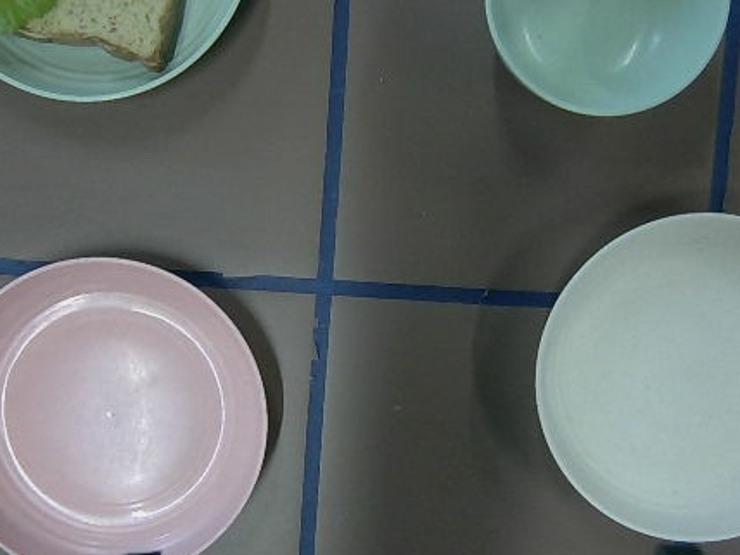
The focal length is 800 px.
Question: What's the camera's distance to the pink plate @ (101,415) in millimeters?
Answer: 503 mm

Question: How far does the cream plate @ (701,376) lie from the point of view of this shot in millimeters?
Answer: 508 mm

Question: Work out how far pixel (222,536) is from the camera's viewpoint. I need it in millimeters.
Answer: 513 mm

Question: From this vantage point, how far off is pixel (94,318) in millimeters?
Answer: 498 mm

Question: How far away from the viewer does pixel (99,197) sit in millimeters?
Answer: 496 mm

